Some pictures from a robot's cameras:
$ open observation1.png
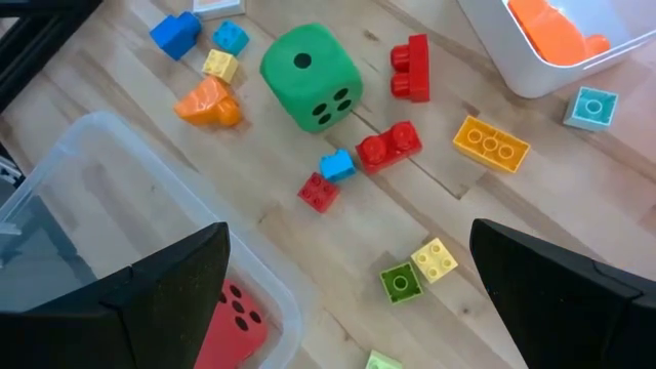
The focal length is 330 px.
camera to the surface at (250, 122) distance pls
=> 16.1 inches
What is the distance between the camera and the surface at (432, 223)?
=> 13.5 inches
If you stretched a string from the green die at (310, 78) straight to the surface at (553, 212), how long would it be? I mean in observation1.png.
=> 10.4 inches
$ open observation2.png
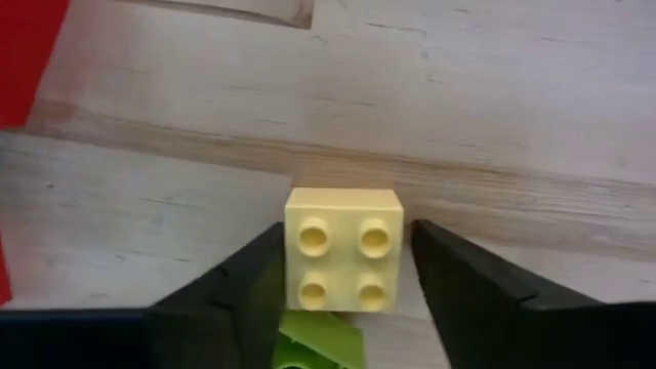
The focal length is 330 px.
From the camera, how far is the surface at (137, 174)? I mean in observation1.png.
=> 17.0 inches
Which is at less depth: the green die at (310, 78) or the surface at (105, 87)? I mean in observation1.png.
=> the green die at (310, 78)
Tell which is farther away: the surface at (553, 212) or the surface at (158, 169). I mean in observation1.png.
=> the surface at (553, 212)
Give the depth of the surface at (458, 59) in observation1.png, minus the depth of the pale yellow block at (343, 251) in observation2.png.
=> 10.9 inches
